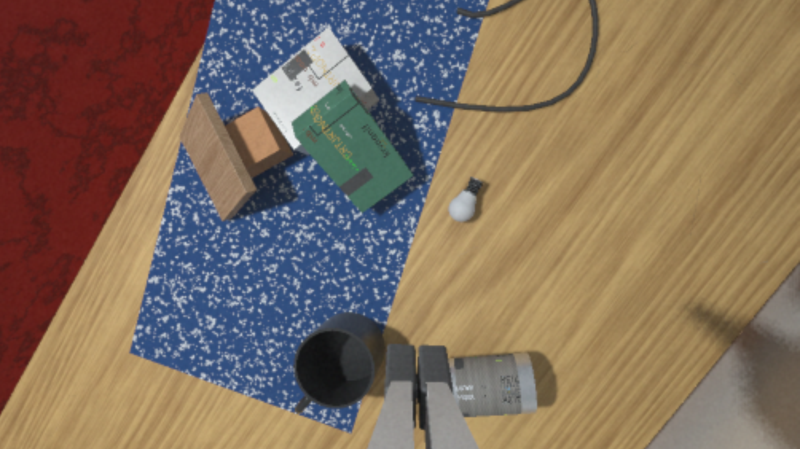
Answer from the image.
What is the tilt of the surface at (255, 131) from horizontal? 0 deg
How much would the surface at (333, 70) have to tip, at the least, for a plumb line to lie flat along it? 90 deg
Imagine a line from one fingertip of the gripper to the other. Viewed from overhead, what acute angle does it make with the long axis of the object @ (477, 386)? 8 deg
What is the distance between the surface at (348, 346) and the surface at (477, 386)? 159 mm
